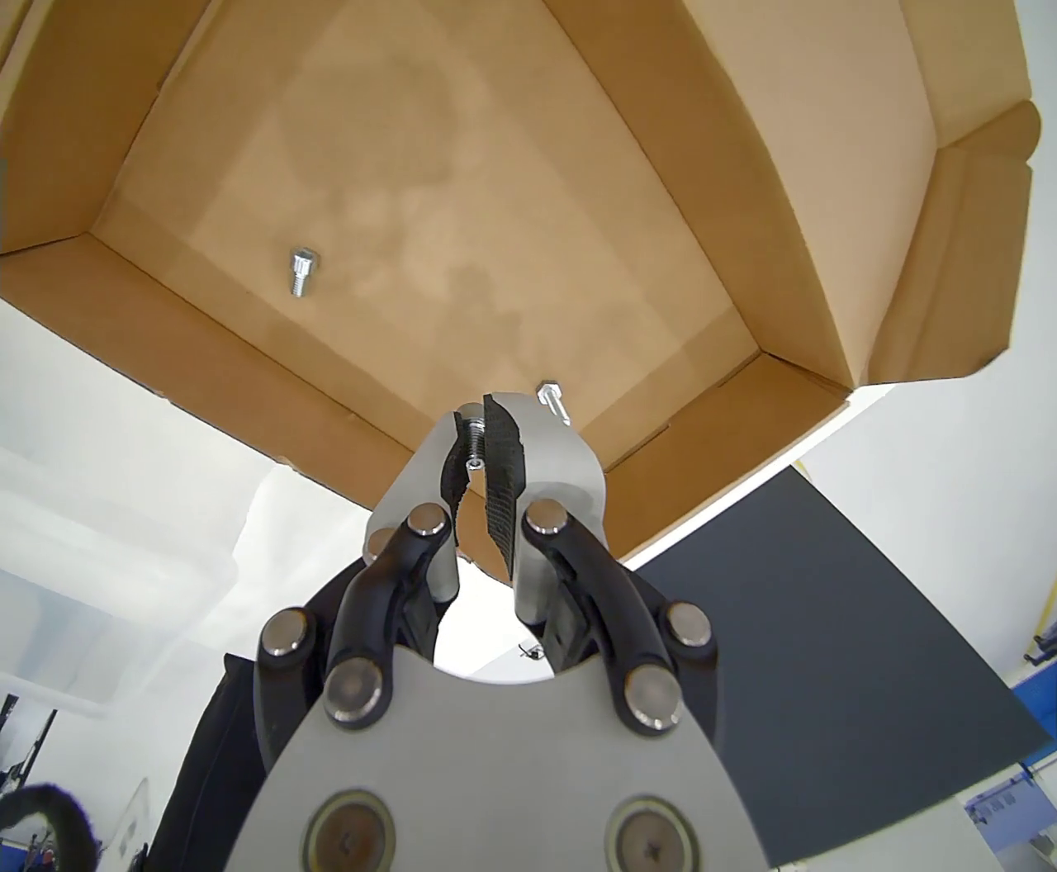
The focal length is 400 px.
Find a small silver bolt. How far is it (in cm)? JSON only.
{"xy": [302, 262], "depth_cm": 17.9}
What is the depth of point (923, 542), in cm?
175.1
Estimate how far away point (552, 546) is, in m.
0.082
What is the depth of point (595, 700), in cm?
5.7
